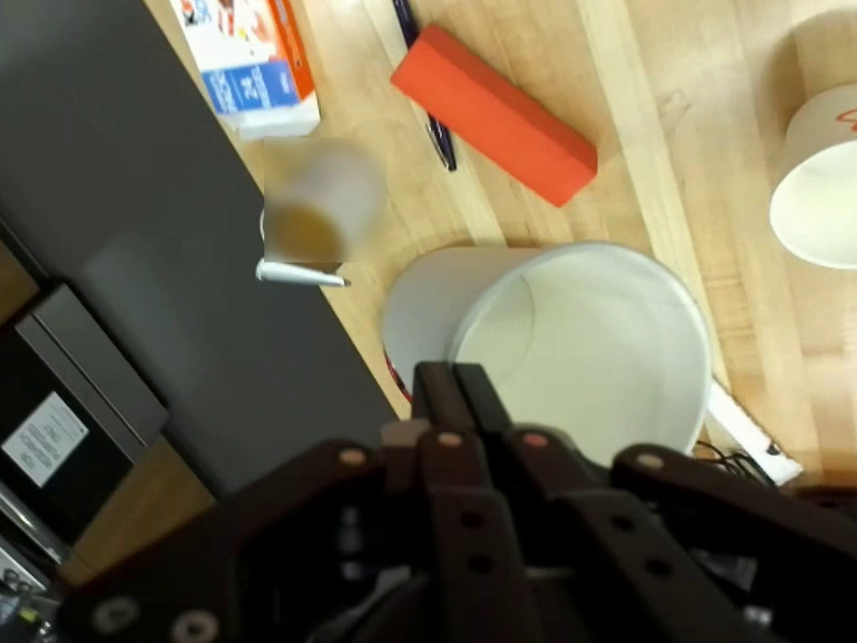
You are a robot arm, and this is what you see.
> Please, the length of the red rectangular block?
14.7cm, roughly.
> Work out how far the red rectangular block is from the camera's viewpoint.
Estimated at 44.6cm.
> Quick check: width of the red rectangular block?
Probably around 4.6cm.
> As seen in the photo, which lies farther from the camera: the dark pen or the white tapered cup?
The dark pen is the more distant one.
